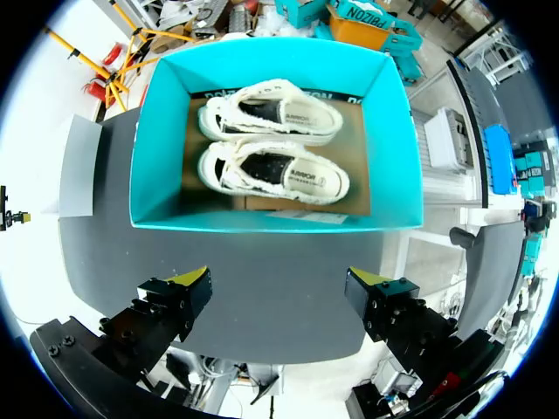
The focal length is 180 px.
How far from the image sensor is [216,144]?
27.1 cm

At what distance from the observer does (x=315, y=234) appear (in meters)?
0.351

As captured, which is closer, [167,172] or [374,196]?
[167,172]

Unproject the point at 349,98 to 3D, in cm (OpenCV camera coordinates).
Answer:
(14.5, -23.0, 32.2)

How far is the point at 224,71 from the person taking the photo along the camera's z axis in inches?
10.10

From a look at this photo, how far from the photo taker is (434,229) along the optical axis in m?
1.033

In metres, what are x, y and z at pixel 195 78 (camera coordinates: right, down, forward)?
(-0.166, -0.248, 0.266)

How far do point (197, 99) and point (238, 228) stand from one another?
1.074 ft

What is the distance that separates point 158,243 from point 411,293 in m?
0.445

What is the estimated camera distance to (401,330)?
0.164 ft

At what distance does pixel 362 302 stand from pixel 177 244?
37.6cm

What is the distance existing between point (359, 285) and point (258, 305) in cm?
32.0

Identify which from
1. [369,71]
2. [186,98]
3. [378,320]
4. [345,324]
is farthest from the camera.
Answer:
[345,324]

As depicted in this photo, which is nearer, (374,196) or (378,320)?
(378,320)

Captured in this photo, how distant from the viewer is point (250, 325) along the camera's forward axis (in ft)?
1.154

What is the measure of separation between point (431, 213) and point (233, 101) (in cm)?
142.1

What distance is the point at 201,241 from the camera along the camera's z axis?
0.348m

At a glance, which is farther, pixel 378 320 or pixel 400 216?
pixel 400 216

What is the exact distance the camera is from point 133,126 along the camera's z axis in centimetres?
34.2

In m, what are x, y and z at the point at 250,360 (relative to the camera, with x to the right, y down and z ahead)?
(-0.080, 0.400, 0.355)

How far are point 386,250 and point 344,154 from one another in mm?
1059

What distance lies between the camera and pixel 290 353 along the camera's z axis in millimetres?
356

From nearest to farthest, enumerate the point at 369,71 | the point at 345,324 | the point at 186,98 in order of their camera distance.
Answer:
the point at 369,71, the point at 186,98, the point at 345,324
